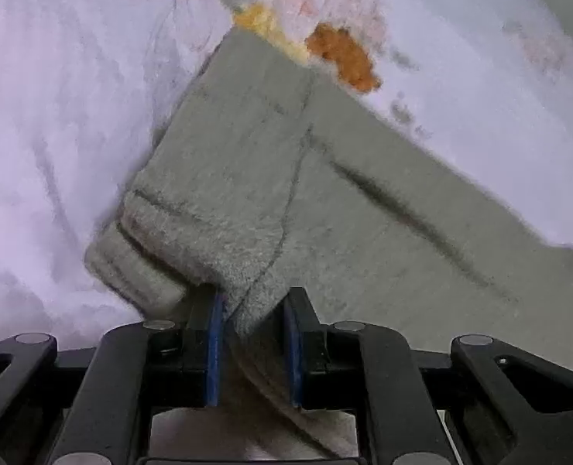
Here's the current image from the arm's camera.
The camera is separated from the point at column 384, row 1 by 19 inches.
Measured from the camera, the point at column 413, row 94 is 16 inches away.
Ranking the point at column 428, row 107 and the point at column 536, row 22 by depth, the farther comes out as the point at column 536, row 22.
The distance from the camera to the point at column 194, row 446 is 6 inches.
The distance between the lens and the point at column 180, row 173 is 7 inches.
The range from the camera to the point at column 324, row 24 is 15 inches.
